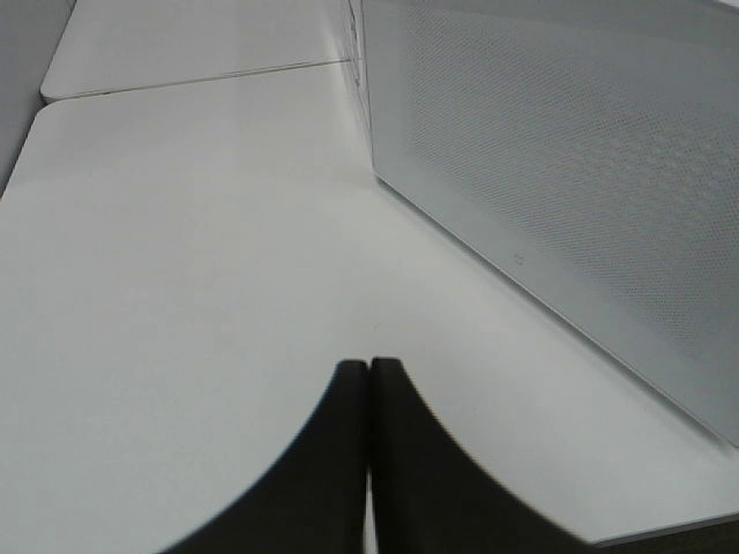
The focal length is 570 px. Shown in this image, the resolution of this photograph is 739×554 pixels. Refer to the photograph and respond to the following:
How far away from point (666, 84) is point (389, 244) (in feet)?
0.86

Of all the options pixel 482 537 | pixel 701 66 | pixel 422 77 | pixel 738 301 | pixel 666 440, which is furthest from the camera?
pixel 422 77

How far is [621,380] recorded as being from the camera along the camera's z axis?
38.6 centimetres

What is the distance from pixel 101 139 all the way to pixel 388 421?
2.033 feet

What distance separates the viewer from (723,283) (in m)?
0.29

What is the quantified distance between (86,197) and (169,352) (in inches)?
8.54

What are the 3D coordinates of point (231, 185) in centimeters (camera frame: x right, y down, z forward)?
(-13.1, -6.4, 55.1)

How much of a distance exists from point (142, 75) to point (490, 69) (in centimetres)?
50.8

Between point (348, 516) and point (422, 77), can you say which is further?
point (422, 77)

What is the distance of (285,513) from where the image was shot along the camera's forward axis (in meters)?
0.07

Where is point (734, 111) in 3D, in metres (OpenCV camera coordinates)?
(0.152, -0.058, 0.238)

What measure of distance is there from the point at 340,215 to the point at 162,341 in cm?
18.3

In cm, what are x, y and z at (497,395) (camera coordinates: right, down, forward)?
(8.8, 9.7, 38.6)

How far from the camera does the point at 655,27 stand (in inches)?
9.74

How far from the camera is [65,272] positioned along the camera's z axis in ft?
1.61

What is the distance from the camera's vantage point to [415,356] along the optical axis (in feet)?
1.35

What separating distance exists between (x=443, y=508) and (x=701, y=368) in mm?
320

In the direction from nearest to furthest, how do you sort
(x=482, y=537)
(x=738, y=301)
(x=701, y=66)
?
(x=482, y=537) → (x=701, y=66) → (x=738, y=301)

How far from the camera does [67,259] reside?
503 millimetres

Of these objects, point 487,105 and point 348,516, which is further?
point 487,105

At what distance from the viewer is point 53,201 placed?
1.824 ft

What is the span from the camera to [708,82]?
0.24 m

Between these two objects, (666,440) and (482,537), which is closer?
(482,537)
